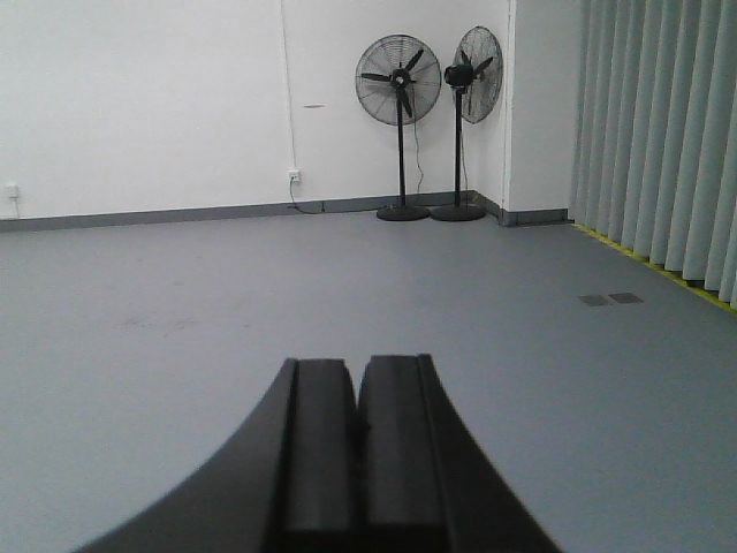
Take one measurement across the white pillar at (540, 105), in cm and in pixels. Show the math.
Real span ~ 41.2 cm
Edge pixels: (507, 105), (575, 105)
Span in the image = 575 - 507 = 68 px
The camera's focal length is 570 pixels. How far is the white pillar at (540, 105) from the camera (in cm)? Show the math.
Depth = focal length * real span / span in the image = 570 * 41.2 / 68 = 345.4 cm
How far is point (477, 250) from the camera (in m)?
3.278
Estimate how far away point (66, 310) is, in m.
2.719
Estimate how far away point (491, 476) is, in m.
0.091
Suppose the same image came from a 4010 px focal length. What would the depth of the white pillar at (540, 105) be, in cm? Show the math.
Depth = focal length * real span / span in the image = 4010 * 41.2 / 68 = 2429.6 cm
